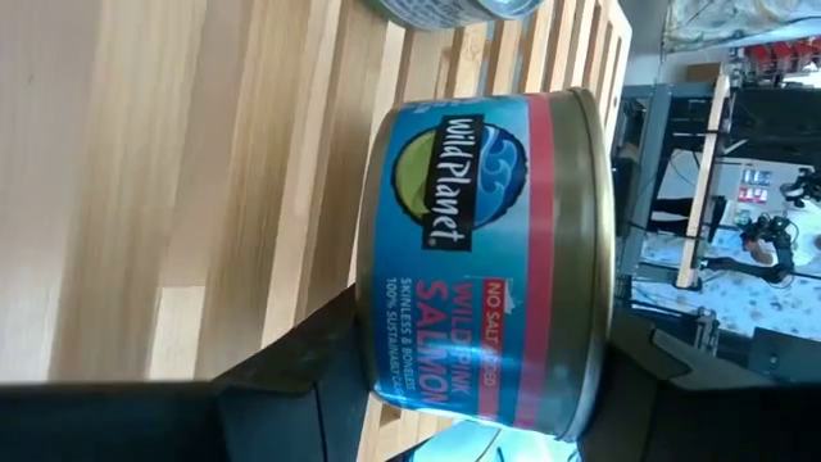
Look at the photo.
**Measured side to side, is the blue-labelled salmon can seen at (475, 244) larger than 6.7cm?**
no

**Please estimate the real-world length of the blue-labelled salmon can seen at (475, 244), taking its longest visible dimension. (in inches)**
about 2.5in

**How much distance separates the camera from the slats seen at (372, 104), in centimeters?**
about 13.1cm

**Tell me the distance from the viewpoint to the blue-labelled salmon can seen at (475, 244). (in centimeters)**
about 7.1cm

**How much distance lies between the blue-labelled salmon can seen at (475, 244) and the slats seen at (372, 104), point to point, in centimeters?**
about 7.6cm

